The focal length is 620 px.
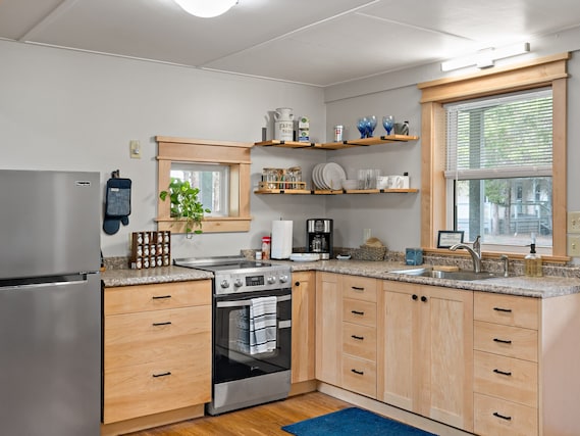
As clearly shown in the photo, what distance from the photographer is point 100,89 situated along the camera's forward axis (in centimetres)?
408

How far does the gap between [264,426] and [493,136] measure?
239cm

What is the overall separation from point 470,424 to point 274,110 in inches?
108

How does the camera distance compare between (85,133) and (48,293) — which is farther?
(85,133)

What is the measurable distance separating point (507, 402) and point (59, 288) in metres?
2.41

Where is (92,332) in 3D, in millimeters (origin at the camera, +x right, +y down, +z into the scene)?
(-1088, 628, 3390)

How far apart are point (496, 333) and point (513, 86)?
1.57m

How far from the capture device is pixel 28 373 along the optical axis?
3203 millimetres

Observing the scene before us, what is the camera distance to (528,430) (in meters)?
3.08

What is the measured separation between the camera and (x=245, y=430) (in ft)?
12.1

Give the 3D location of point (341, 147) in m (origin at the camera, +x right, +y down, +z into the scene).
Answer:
(0.43, -0.58, 5.06)

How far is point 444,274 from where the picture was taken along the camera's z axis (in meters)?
4.09

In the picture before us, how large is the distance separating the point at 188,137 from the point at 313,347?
1751 millimetres

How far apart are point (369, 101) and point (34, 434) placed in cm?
326

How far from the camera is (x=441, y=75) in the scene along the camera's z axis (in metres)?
4.28

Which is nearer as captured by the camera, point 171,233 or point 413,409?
point 413,409

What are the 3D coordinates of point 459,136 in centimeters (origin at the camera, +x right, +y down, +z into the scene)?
(119, -58, 437)

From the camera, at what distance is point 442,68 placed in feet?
13.8

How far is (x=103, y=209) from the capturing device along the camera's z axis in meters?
4.07

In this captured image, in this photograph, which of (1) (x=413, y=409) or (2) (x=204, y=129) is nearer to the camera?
(1) (x=413, y=409)

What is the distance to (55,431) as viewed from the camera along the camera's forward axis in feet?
10.8
